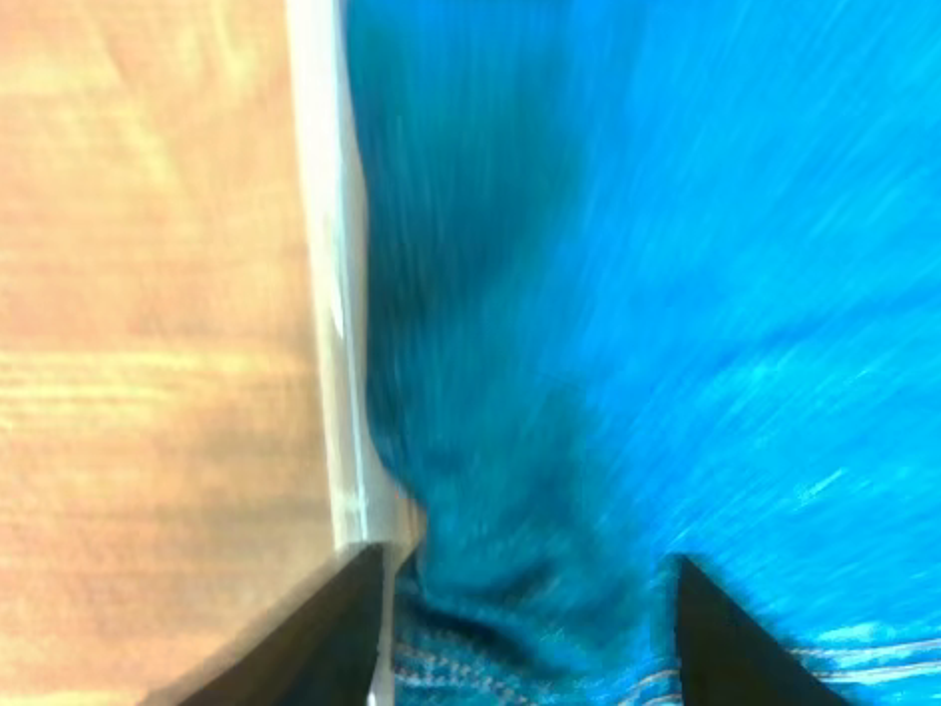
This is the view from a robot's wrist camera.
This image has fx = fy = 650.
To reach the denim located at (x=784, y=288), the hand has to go right.
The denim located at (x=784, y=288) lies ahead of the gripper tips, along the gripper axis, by 3.4 in.
